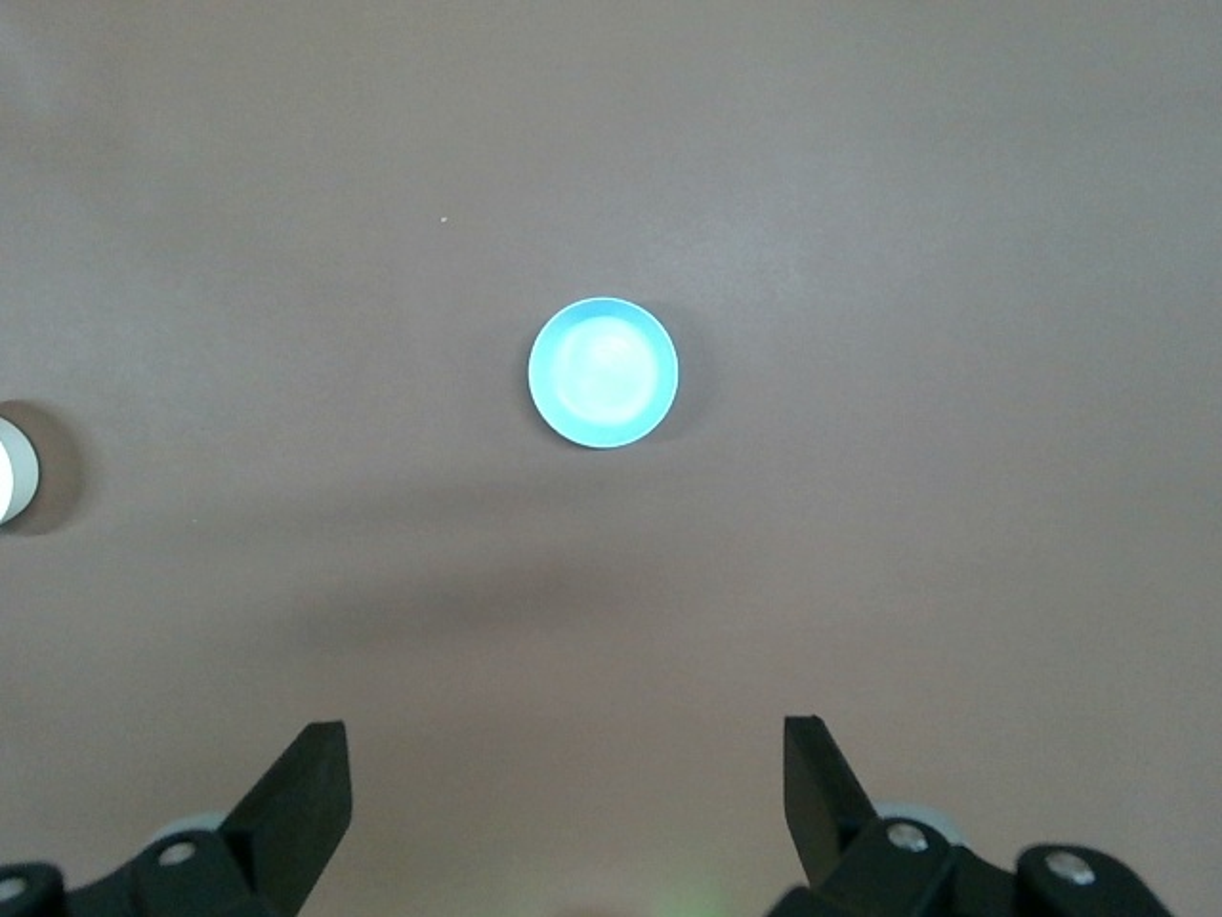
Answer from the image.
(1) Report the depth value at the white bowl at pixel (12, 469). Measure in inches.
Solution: 23.8 inches
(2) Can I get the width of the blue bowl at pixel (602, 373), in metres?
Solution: 0.124 metres
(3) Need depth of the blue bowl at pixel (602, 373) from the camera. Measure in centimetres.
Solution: 62.3 centimetres
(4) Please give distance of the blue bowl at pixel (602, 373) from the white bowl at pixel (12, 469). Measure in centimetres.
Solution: 49.5 centimetres
